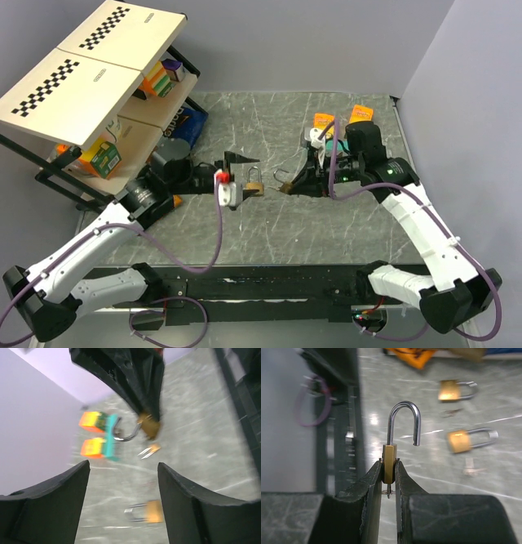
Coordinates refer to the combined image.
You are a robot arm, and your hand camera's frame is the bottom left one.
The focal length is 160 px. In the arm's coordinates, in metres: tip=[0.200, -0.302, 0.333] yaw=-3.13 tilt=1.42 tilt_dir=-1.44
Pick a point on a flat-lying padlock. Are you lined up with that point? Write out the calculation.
Flat-lying padlock: at (144, 511)
Where the gripper would land if lowered straight down: (213, 507)
Error right in the image: about -0.185 m
Error up in the image: about 0.002 m
Image right, in the arm's axes = (cos(yaw), sin(yaw)) = (cos(-3.13), sin(-3.13)) = (-1.000, -0.012)
Image up, in the arm's axes = (-sin(yaw), cos(yaw)) = (0.012, -1.000)
Move = error right * image right + error up * image up = -0.185 * (-1.000, -0.012) + 0.002 * (0.012, -1.000) = (0.185, 0.000) m
Goal = tip + move = (0.200, -0.302) + (0.185, 0.000) = (0.385, -0.302) m
Distance to move = sqrt(0.185^2 + 0.000^2) = 0.185 m
Lined up (within 0.02 m)? 0.185 >= 0.02, so no
